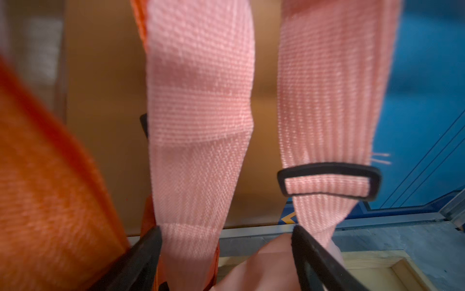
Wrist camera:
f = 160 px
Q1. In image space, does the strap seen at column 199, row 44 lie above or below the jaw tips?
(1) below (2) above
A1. (2)

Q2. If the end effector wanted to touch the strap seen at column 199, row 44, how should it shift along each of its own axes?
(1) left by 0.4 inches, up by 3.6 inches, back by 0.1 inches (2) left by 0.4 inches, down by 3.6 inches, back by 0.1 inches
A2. (1)

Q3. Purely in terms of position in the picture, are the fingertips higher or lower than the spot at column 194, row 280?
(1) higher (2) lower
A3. (1)

